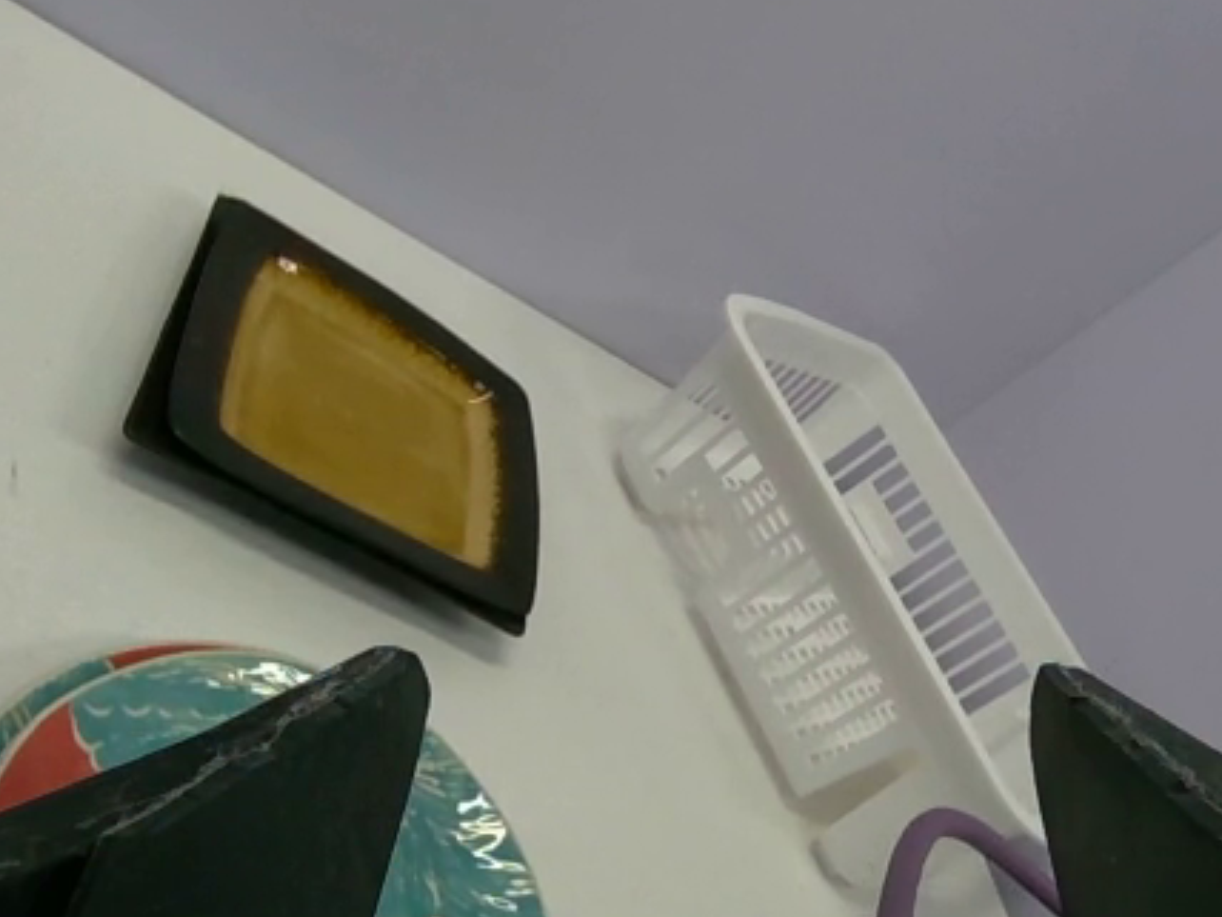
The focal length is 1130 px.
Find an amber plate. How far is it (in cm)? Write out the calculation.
Position in the image: (298, 384)
Edges: (170, 314), (536, 496)
Apparent size = √((536 − 170)² + (496 − 314)²) = 409 px
Real size ≈ 20.3 cm
Distance = focal length × real size ÷ apparent size = 1130 × 20.3 ÷ 409 = 56.1 cm
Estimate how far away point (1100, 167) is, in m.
0.893
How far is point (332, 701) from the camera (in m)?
0.122
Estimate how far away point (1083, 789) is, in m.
0.126
